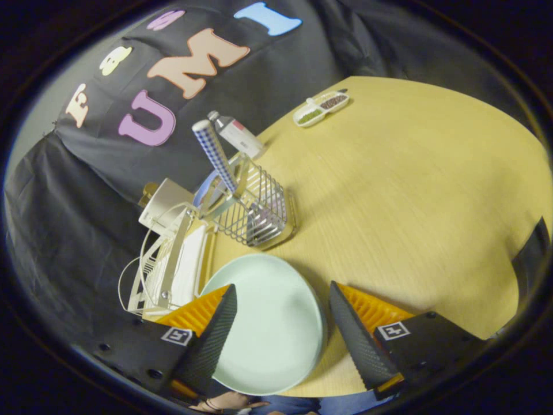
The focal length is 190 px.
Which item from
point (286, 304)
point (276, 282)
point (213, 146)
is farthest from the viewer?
point (276, 282)

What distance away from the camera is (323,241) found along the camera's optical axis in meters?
0.193

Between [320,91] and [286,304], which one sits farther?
[320,91]

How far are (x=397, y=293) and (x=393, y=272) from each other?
0.022 m

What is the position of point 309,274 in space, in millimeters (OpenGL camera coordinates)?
(33, -78, -179)

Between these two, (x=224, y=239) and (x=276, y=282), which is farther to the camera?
(x=224, y=239)

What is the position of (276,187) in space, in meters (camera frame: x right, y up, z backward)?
(0.000, 0.033, -0.260)

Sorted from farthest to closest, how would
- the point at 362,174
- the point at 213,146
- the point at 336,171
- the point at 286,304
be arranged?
the point at 336,171
the point at 362,174
the point at 286,304
the point at 213,146

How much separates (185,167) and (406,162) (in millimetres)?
947

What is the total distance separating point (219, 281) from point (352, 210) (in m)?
0.204

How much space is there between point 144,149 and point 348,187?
98.8 centimetres

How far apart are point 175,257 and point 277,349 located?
22.2 centimetres

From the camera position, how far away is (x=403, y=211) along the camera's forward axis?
5.87 inches

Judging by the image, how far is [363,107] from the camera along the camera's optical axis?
30.2 cm

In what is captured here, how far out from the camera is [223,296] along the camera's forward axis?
120 millimetres

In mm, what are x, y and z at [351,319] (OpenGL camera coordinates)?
(43, -73, -84)

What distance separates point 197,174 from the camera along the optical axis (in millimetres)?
912

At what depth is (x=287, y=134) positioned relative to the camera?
46.1 centimetres

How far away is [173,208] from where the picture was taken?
0.531 m

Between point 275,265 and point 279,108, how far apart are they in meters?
0.728

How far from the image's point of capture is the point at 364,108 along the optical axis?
0.982 ft

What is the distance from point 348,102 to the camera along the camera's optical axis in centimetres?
35.6

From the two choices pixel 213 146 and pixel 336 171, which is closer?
pixel 213 146
